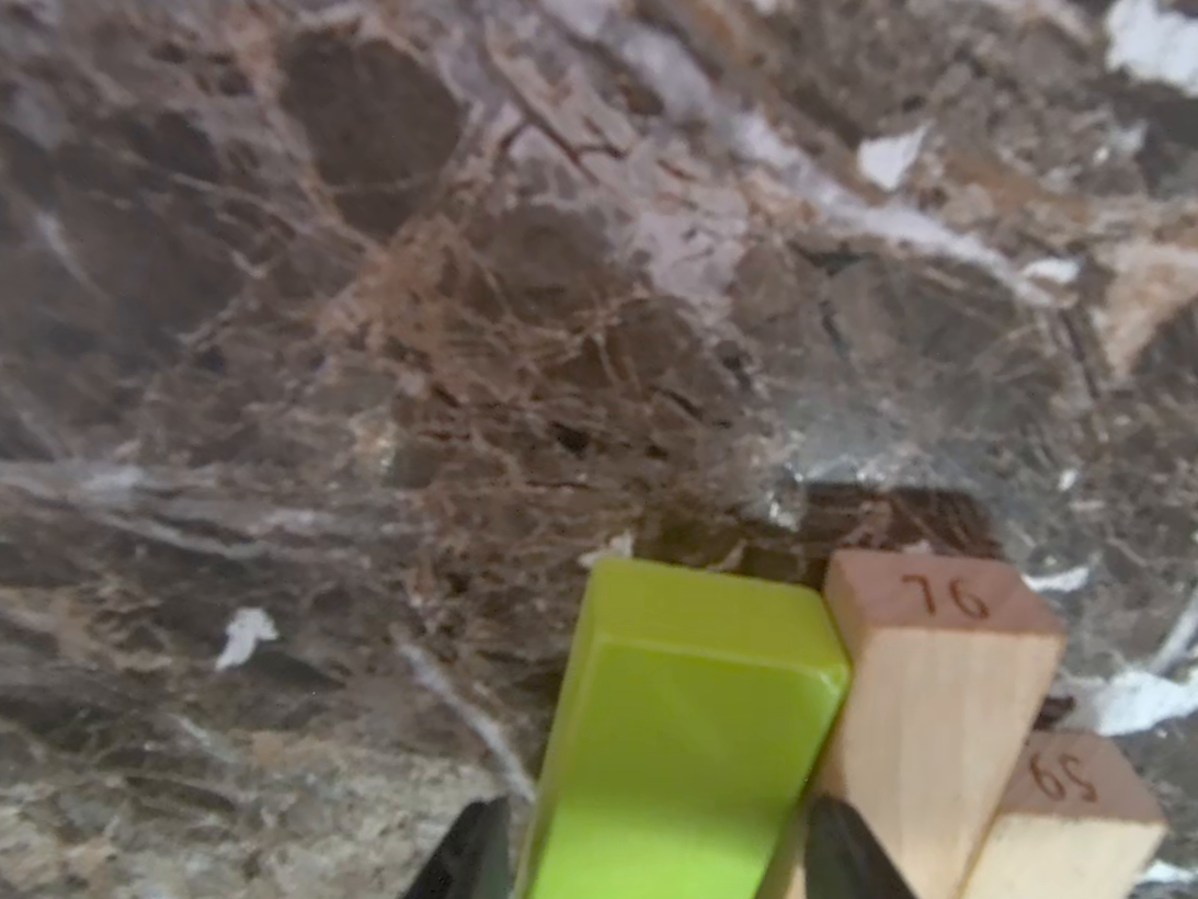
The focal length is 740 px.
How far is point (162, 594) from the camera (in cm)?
9.0
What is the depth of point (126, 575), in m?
0.09
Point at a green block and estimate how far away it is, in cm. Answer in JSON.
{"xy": [688, 695], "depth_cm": 8.0}
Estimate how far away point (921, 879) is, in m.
0.10
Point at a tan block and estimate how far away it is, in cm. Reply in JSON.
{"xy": [940, 684], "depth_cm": 8.6}
